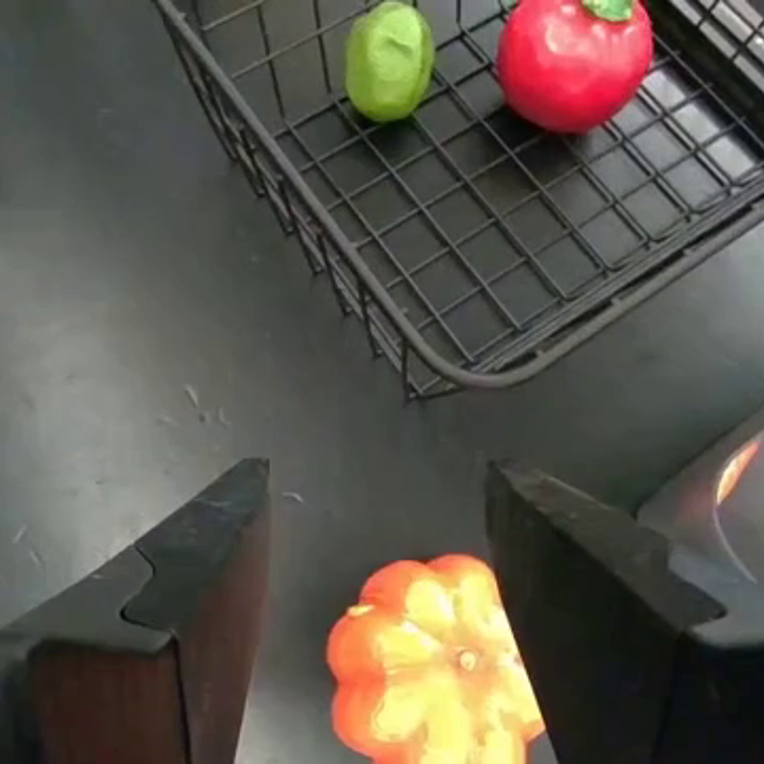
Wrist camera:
**Explaining to a person looking back at the camera: is the orange pumpkin on their right or left relative to the red tomato at 576,45?**
right

**To bring the red tomato at 576,45 horizontally closer to the orange pumpkin, is moving it rightward in the image the wrong way?**
yes

**Reading the photo row by row from the bottom, which of the red tomato at 576,45 or the orange pumpkin would you reach first?**
the orange pumpkin

